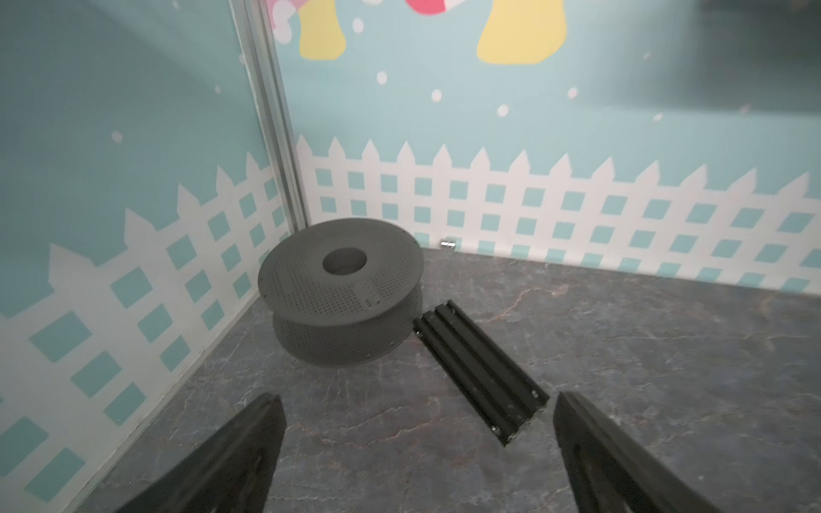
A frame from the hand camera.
Looking down the gripper's axis, the fingertips are behind the grey spool by 20 centimetres.
Measured left/right from the fingertips, the grey spool sits 8 centimetres to the left.
